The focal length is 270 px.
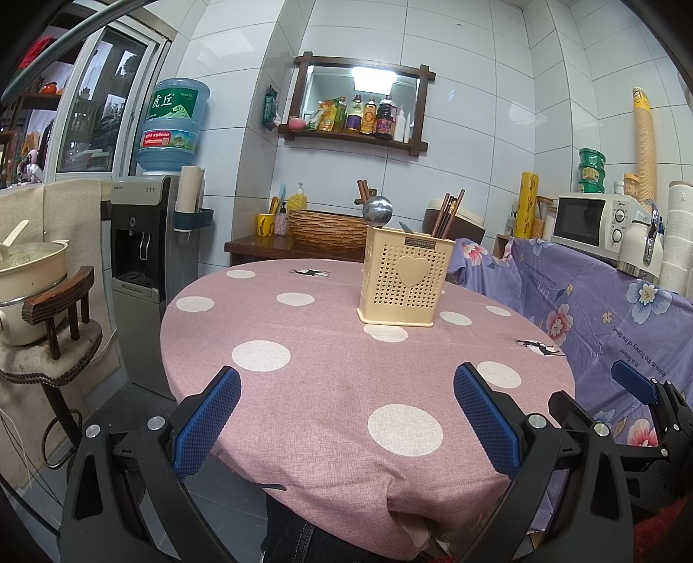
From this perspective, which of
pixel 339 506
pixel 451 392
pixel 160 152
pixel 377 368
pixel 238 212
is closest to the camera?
pixel 339 506

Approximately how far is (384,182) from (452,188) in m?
0.38

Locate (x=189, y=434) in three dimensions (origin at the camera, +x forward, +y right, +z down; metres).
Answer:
(0.064, -0.050, 0.046)

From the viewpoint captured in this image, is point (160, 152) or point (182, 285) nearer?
point (160, 152)

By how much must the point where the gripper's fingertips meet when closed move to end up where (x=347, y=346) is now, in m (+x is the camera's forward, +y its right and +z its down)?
(0.226, 0.001, 0.041)

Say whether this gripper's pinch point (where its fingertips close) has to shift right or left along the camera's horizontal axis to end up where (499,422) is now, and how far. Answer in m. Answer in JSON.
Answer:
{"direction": "right", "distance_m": 0.050}

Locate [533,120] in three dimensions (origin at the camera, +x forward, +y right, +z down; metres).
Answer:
(1.084, 1.157, -1.058)

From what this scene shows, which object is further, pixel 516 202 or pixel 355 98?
pixel 516 202

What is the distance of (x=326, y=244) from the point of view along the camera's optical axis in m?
0.99

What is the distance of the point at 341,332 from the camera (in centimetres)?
39.5

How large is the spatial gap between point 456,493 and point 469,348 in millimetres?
276

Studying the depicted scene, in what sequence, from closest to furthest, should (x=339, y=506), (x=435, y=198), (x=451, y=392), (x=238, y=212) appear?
1. (x=339, y=506)
2. (x=451, y=392)
3. (x=238, y=212)
4. (x=435, y=198)

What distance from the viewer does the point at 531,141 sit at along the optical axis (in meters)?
1.13

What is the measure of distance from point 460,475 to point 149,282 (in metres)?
1.09

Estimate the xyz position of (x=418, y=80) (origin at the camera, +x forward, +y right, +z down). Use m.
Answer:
(1.077, 0.387, -1.148)

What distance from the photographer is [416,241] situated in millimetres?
397

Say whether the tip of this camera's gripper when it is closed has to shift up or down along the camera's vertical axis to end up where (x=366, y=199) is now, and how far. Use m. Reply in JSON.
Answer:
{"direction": "up", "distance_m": 0.188}

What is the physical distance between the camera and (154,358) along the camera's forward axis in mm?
877

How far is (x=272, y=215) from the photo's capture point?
48.02 inches

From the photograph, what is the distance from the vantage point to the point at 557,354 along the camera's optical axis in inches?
15.10

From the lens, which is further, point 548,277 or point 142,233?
point 548,277

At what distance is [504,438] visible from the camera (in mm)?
64

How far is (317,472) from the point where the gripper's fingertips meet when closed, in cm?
10.4

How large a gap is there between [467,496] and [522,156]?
1685 mm

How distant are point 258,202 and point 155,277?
0.63m

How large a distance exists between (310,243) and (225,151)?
0.54 metres

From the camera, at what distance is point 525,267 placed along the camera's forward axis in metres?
1.00
